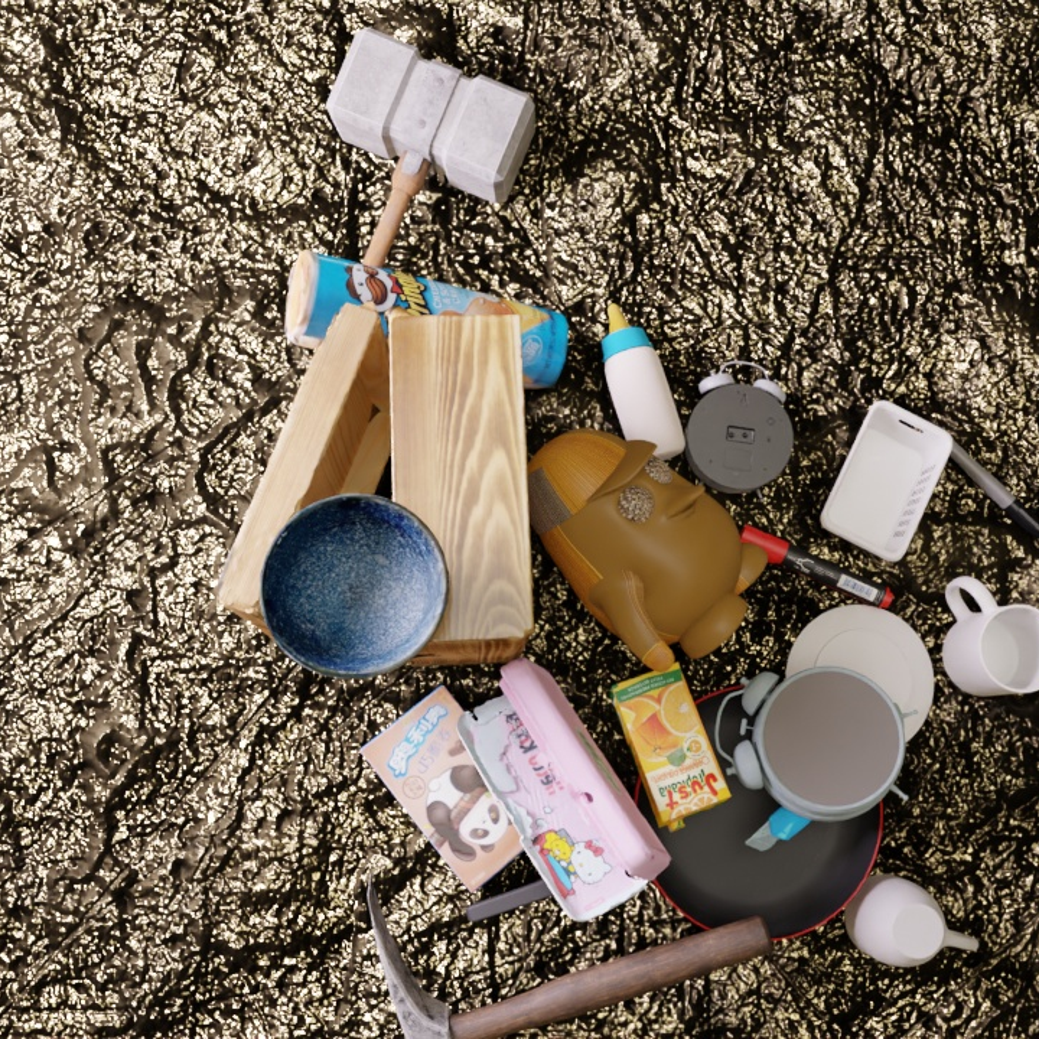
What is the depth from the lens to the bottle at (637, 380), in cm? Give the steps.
Edges: (610, 301), (662, 460)
True size parallel to the image plane ≈ 14.7 cm
Size in pixels = sqrt((662 - 610)^2 + (460 - 301)^2) = 167 px
Focal length ≈ 1320 px
Depth = focal length * true size / size in pixels = 1320 * 14.7 / 167 = 116.2 cm
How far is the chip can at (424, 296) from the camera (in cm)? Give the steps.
Edges: (287, 295), (566, 354)
True size parallel to the image plane ≈ 24.0 cm
Size in pixels = sqrt((566 - 287)^2 + (354 - 295)^2) = 285 px
Depth = focal length * true size / size in pixels = 1320 * 24.0 / 285 = 111.2 cm
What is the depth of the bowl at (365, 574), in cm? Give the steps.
Edges: (260, 582), (448, 582)
True size parallel to the image plane ≈ 11.9 cm
Size in pixels = 448 - 260 = 188 px
Depth = focal length * true size / size in pixels = 1320 * 11.9 / 188 = 83.6 cm
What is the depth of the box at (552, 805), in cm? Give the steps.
Edges: (502, 669), (645, 887)
True size parallel to the image plane ≈ 20.6 cm
Size in pixels = sqrt((645 - 502)^2 + (887 - 669)^2) = 261 px
Depth = focal length * true size / size in pixels = 1320 * 20.6 / 261 = 104.2 cm
